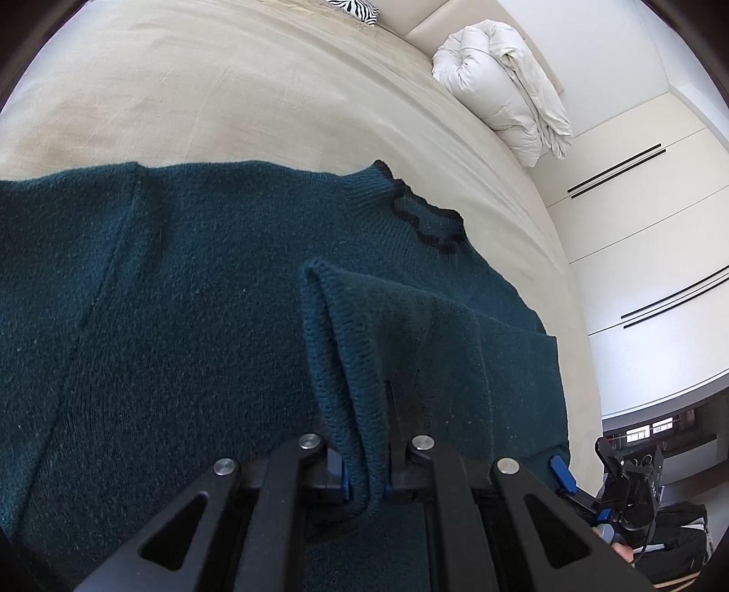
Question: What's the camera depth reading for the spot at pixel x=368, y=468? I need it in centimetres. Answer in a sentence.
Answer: Seen from the camera, the spot at pixel x=368, y=468 lies at a depth of 7.4 centimetres.

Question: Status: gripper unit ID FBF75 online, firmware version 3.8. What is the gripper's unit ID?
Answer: The gripper's unit ID is FBF75.

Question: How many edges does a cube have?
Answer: Twelve edges

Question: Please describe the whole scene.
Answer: A dark teal knit sweater is spread out on a bed with a pale beige sheet, and a black gripper is pinching and lifting part of it. Behind it are a bunched-up white quilt and white cabinets with long black handles. Some black equipment and part of a person's hand can be seen at the lower right.

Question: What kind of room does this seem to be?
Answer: A bedroom

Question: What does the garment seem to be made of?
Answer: It seems to be made of a soft knitted fabric, such as wool.

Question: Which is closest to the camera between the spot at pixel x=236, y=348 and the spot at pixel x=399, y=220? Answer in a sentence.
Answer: Between the spot at pixel x=399, y=220 and the spot at pixel x=236, y=348, the nearer to the camera turns out to be the spot at pixel x=236, y=348.

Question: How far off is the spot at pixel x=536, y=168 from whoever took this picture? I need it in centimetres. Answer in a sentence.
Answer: The distance from the camera to the spot at pixel x=536, y=168 is 173.7 centimetres.

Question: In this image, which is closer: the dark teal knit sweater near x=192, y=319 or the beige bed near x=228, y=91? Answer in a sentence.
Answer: Between the dark teal knit sweater near x=192, y=319 and the beige bed near x=228, y=91, the one closer to the camera is the dark teal knit sweater.

